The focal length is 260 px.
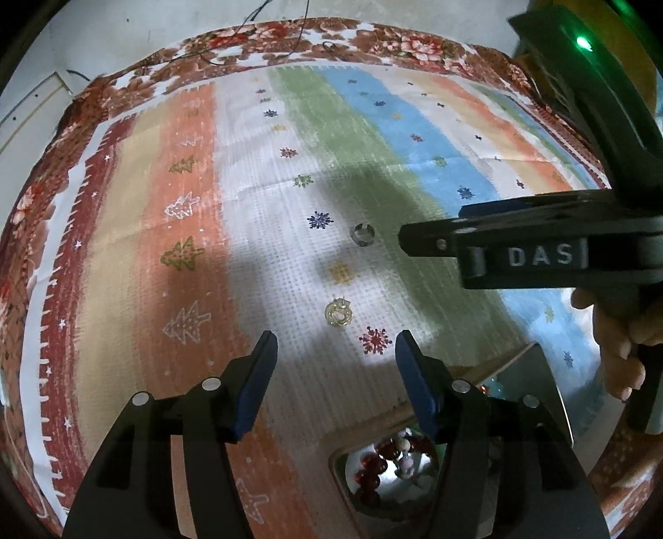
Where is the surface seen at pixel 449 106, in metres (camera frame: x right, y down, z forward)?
(0.241, -0.355, 0.415)

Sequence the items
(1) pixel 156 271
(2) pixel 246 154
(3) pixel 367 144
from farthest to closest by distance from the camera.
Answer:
(3) pixel 367 144
(2) pixel 246 154
(1) pixel 156 271

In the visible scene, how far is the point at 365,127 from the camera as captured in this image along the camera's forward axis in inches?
12.82

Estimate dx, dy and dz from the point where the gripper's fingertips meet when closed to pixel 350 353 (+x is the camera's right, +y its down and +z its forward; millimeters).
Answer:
(11, 22, 46)

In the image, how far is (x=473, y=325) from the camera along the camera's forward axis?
19.6 cm

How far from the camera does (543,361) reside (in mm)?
114

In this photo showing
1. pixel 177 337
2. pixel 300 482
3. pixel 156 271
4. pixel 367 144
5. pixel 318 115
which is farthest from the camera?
pixel 318 115

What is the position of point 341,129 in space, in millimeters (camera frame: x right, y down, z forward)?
(8, -203, 316)

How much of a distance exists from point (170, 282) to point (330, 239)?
148mm

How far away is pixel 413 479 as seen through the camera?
0.131 metres

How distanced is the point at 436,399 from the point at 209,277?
188 millimetres

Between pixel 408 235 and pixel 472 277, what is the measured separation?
62mm

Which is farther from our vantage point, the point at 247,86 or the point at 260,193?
the point at 247,86

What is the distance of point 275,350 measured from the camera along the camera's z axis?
117 mm

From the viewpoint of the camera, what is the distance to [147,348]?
0.155 m

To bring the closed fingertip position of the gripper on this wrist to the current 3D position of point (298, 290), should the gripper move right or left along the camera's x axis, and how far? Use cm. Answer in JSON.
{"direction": "left", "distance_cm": 2.8}

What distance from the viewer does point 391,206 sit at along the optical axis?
0.251m

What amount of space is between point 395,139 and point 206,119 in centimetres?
29.6

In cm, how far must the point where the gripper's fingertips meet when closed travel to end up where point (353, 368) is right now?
5.3

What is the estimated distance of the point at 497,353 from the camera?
0.604ft

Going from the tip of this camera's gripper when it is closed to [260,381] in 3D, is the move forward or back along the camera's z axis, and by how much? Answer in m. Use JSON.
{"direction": "back", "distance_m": 0.039}

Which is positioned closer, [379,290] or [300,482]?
[300,482]

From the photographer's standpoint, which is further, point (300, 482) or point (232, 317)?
point (232, 317)

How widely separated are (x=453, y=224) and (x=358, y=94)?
1.369 feet

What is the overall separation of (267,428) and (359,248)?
16.1 centimetres

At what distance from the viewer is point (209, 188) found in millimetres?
241

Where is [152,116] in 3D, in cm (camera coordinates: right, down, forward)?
(-35.8, -30.8, 32.7)
